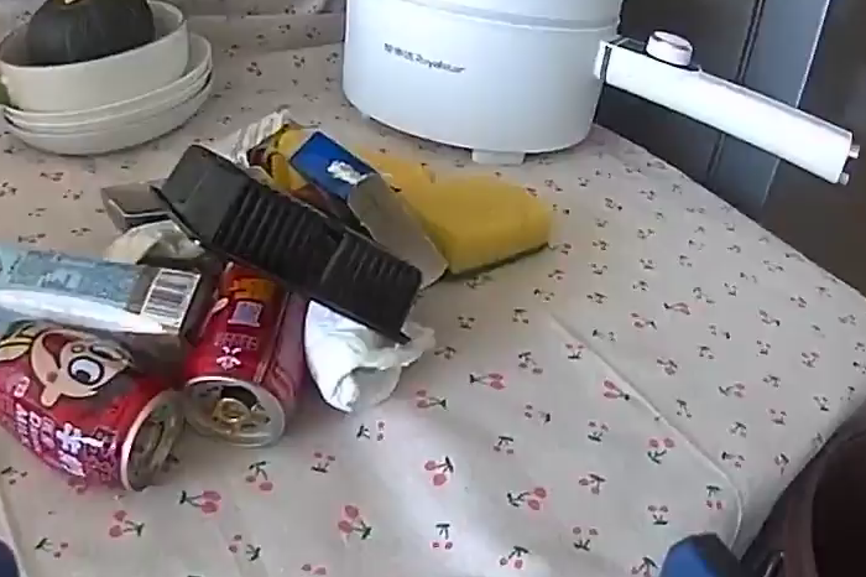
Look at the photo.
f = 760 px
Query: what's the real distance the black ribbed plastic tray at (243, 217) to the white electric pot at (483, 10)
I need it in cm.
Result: 29.6
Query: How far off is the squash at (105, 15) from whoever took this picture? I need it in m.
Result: 0.511
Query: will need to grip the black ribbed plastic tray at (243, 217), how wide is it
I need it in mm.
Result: 33
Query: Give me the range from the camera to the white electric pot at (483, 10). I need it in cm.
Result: 49.0
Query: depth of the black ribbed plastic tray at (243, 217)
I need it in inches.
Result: 11.7
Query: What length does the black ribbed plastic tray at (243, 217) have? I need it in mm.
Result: 123
